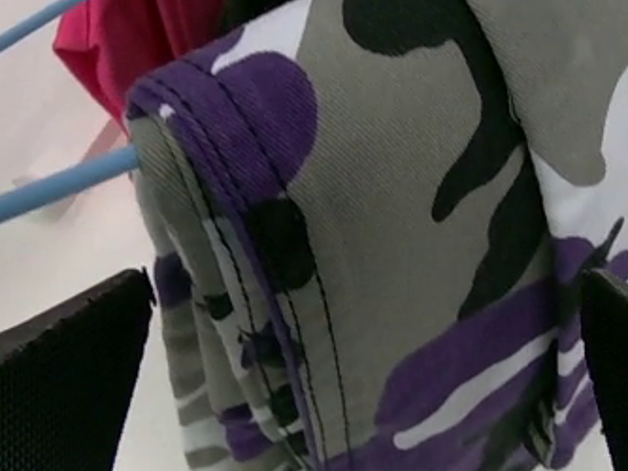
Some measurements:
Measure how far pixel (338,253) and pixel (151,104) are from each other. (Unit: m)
roughly 0.039 metres
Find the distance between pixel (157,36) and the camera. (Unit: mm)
378 millimetres or so.
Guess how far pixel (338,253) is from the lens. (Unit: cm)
Estimated at 12.7 centimetres.
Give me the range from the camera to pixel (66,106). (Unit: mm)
Pixel (66,106) sits about 548 millimetres away.
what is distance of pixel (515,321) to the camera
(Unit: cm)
Maybe 16.5 centimetres.
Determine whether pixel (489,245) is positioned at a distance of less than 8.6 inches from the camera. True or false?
true
